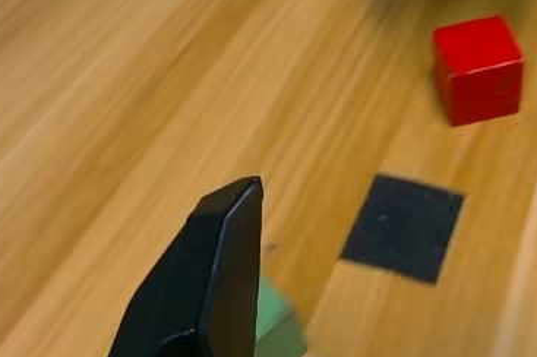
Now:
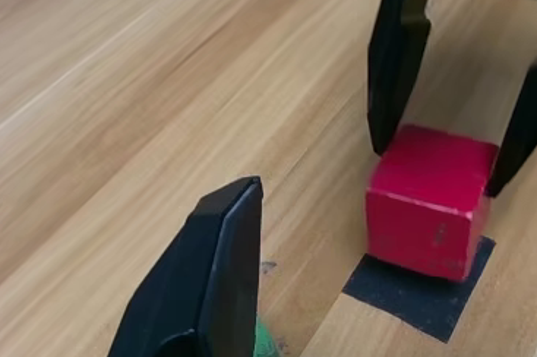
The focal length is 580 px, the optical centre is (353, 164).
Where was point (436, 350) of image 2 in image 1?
[427, 293]
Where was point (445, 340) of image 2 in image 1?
[434, 283]
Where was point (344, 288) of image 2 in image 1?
[341, 255]
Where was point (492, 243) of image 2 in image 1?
[461, 196]
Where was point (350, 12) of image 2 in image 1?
[307, 9]
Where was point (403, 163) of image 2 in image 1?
moved
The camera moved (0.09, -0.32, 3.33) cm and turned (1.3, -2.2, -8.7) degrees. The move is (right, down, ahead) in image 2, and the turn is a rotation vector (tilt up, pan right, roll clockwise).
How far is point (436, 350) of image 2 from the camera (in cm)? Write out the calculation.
Same point in image 1: (427, 293)
Lens distortion: small
Corrected for the turn = (427, 293) rotated by (-1.3, 2.2, 8.7) degrees = (429, 319)
Disparity in y = 319 − 350 = -31 px
Pixels from centre = 319 − 164 = 155 px
Depth = (focal length × move down − pixels from centre × move ahead) ÷ disparity = (580 × (-0.32) − 155 × 3.33) ÷ (-31) = (-185.6 − 516.15) ÷ (-31) = -701.75 ÷ (-31) = 22.6 cm
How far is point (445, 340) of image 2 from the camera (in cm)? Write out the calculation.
Same point in image 1: (434, 283)
Lens distortion: small
Corrected for the turn = (434, 283) rotated by (-1.3, 2.2, 8.7) degrees = (437, 310)
Disparity in y = 310 − 340 = -30 px
Pixels from centre = 310 − 164 = 146 px
Depth = (focal length × move down − pixels from centre × move ahead) ÷ disparity = (580 × (-0.32) − 146 × 3.33) ÷ (-30) = (-185.6 − 486.18) ÷ (-30) = -671.78 ÷ (-30) = 22.4 cm
